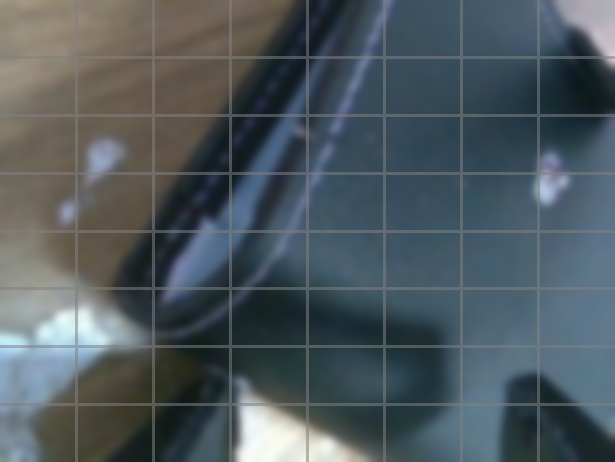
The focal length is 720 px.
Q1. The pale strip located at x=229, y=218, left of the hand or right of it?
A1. left

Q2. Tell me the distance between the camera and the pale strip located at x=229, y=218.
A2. ~8.8 centimetres

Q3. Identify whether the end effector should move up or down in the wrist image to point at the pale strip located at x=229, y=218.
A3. up

